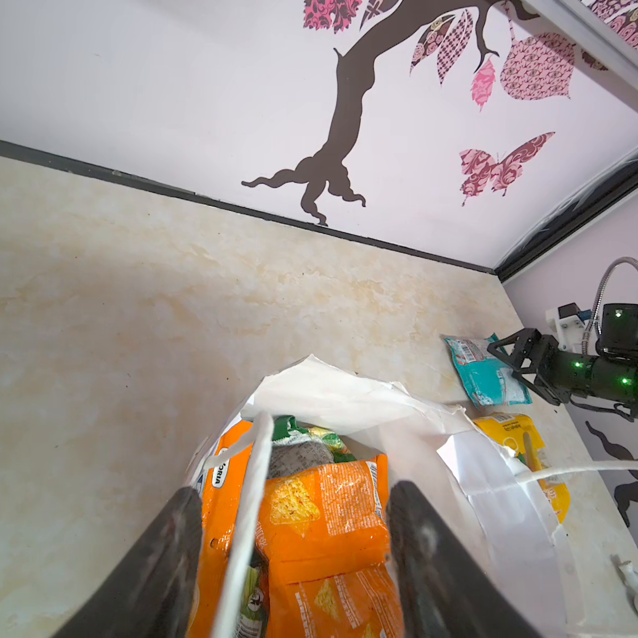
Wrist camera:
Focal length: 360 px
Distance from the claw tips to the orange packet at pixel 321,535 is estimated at 18.1 cm.
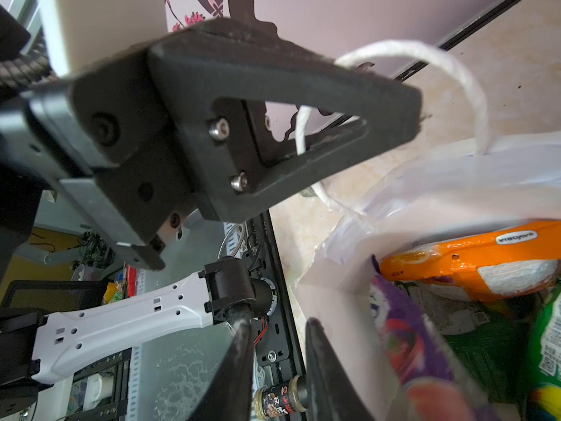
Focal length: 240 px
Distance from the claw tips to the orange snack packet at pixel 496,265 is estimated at 19.6 cm.
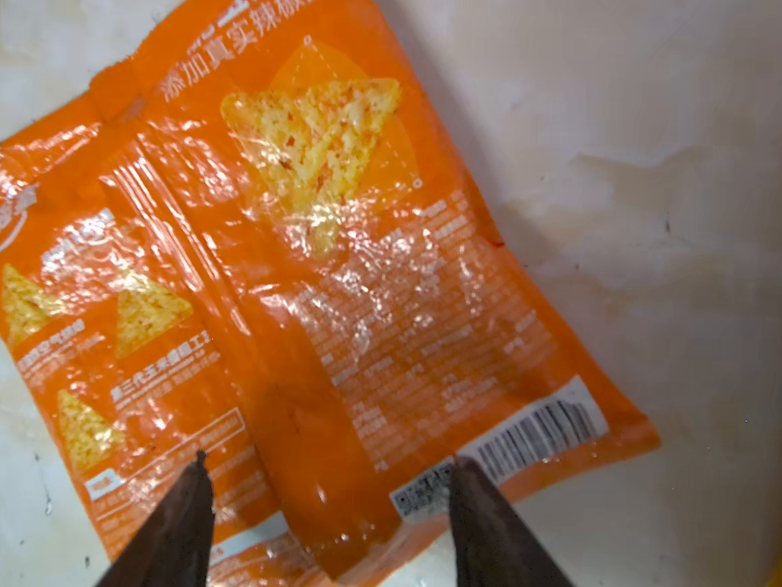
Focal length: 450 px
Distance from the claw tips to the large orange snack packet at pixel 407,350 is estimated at 3.2 cm.
